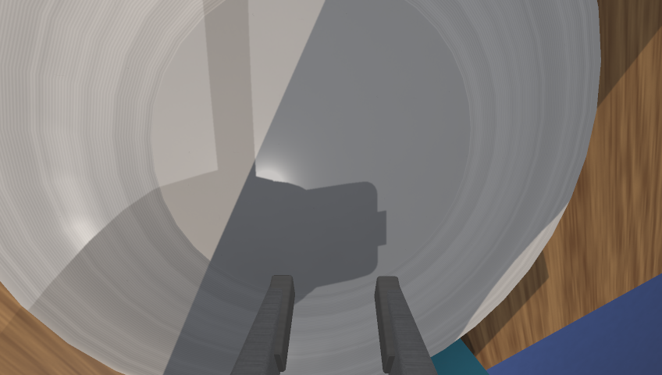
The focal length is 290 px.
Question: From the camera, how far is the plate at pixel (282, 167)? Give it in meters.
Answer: 0.126 m

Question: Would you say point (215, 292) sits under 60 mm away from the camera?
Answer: no

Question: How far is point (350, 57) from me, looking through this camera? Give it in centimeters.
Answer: 11.8 cm

